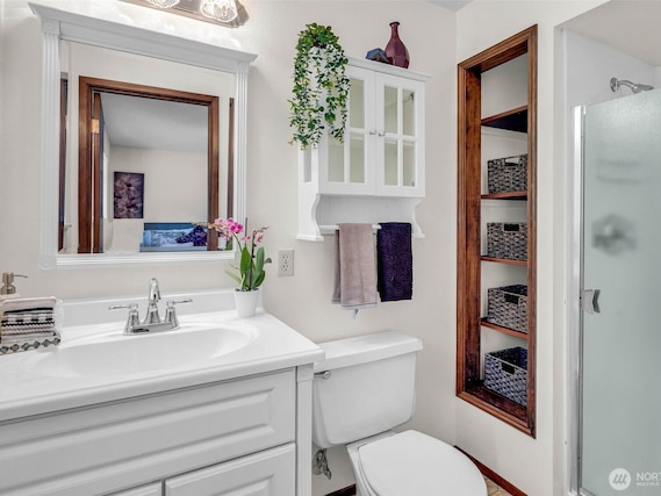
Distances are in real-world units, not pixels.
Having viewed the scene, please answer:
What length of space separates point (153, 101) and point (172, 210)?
0.40m

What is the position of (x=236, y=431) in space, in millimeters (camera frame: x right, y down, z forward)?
(-241, 472, 1017)

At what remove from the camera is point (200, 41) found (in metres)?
1.44

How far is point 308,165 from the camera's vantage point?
5.25ft

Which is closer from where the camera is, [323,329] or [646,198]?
[646,198]

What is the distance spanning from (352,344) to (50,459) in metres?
1.05

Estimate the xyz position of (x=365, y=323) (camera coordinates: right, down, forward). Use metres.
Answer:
(0.16, 0.35, 1.82)

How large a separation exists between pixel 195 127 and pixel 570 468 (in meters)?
1.97

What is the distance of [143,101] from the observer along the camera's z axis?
1.41 meters

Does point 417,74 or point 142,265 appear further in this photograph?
point 417,74

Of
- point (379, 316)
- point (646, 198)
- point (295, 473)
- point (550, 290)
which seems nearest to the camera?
point (295, 473)

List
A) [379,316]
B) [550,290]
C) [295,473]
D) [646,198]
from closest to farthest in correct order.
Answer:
[295,473], [646,198], [550,290], [379,316]

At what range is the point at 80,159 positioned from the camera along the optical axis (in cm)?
131

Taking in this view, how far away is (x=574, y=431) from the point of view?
151 centimetres

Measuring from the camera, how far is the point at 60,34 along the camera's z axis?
4.17ft

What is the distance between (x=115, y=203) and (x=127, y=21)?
2.04 ft

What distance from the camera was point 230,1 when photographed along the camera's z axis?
4.84 ft

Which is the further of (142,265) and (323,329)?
(323,329)

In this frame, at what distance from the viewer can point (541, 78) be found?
1.57 meters

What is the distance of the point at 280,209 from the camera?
1.62 metres

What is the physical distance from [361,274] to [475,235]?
73 cm

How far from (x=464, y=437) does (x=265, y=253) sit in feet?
4.60

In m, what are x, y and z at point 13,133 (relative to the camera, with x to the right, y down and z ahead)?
(-0.97, -0.35, 1.23)
